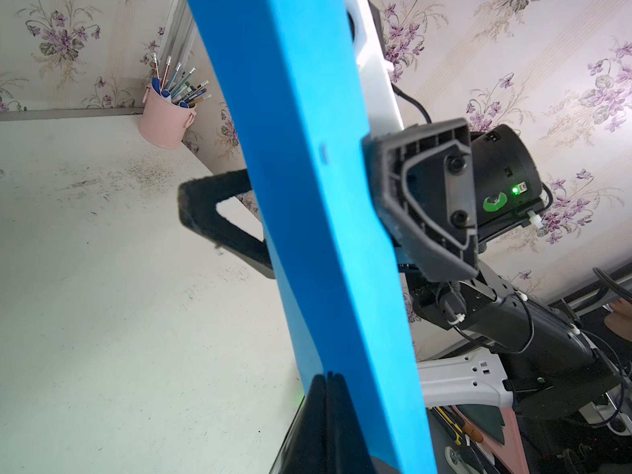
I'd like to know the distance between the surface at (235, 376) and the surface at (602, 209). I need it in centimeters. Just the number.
73.2

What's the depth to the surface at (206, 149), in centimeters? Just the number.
79.0

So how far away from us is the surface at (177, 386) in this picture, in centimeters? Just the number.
41.8

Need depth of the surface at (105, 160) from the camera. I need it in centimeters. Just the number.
56.7

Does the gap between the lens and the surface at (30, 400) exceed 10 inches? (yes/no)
yes

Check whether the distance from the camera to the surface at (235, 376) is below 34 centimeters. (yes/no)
no

